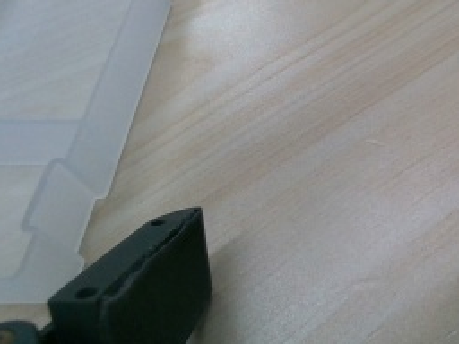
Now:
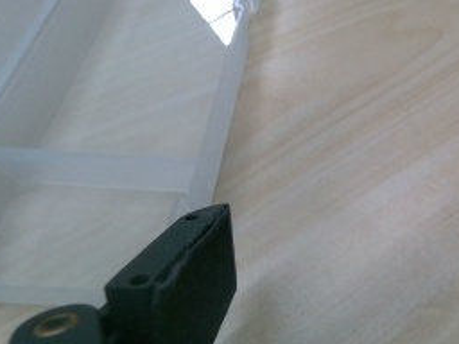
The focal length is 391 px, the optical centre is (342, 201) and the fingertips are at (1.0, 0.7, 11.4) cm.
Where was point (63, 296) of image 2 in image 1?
out of view
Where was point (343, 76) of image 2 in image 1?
[277, 29]
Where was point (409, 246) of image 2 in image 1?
[347, 211]
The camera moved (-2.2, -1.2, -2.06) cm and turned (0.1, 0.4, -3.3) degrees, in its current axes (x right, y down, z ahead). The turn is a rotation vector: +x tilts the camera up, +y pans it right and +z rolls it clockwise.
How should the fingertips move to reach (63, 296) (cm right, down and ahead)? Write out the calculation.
Same point in image 1: out of view, so can't triangulate
Estimated depth: about 11.9 cm
Right of the camera = (x - centre x) * depth / focal length = (63 - 342) * 11.9 / 391 = -8.5 cm
Down from the camera = (y - centre y) * depth / focal length = (296 - 201) * 11.9 / 391 = 2.9 cm
Offset = (right, down, depth) - fingertips = (-8.5, 2.9, 11.9) - (1.0, 0.7, 11.4) = (-9.5, 2.2, 0.5) cm
Between the fingers? no
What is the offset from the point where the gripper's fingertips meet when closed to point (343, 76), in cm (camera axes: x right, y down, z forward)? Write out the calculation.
Same point in image 1: (277, 29)
Lens distortion: small
Without the rotation = (277, 29) rotated by (-0.1, -0.4, 3.3) degrees = (284, 26)
Parallax in x = 284 - 343 = -59 px
Pixels from centre = 284 - 342 = -58 px
Depth = (focal length * move right - pixels from centre * move ahead) / parallax = (391 * (-2.2) - (-58) * (-2.06)) / (-59) = (-860.2 - 119.48) / (-59) = -979.68 / (-59) = 16.6 cm
Right of the camera = (x - centre x) * depth / focal length = (343 - 342) * 16.6 / 391 = 0.0 cm
Down from the camera = (y - centre y) * depth / focal length = (76 - 201) * 16.6 / 391 = -5.3 cm
Offset = (right, down, depth) - fingertips = (0.0, -5.3, 16.6) - (1.0, 0.7, 11.4) = (-1.0, -6.0, 5.2) cm
Between the fingers? no
